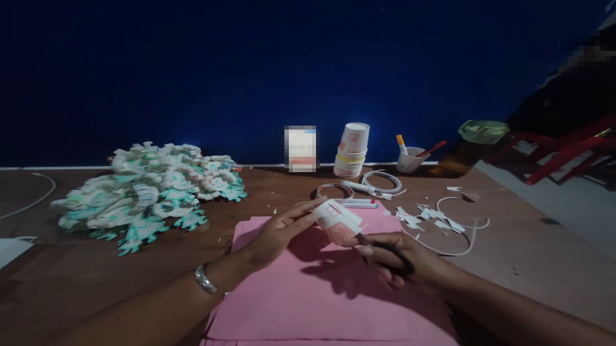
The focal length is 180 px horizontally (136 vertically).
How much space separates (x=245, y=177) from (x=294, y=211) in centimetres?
26.0

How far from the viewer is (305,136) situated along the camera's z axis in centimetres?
43.7

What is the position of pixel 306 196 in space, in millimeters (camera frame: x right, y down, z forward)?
(-4, 74, 414)

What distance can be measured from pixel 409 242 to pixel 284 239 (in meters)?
0.17

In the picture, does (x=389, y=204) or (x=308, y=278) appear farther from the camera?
(x=389, y=204)

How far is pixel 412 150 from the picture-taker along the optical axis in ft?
1.62

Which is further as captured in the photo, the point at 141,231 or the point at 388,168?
the point at 388,168

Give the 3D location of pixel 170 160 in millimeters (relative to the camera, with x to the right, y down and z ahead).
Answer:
(-296, -38, 385)

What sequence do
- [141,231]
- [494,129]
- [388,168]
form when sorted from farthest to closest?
[388,168]
[494,129]
[141,231]

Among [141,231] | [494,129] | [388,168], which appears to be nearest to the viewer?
[141,231]

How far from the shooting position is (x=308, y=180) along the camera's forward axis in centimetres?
46.6

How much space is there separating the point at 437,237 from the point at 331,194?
224 millimetres

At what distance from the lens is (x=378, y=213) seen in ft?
1.21

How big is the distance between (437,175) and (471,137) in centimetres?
14.6

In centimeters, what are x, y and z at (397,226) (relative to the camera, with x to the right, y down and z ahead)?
(17.4, 13.7, 34.1)

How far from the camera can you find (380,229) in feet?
1.09

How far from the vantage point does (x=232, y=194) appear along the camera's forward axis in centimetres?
41.3

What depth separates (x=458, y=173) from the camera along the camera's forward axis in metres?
0.47

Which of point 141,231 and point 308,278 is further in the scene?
point 141,231

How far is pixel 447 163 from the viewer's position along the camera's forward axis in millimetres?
473

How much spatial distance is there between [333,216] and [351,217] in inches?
1.12

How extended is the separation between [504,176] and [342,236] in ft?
6.75

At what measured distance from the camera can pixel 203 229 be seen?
1.128 feet
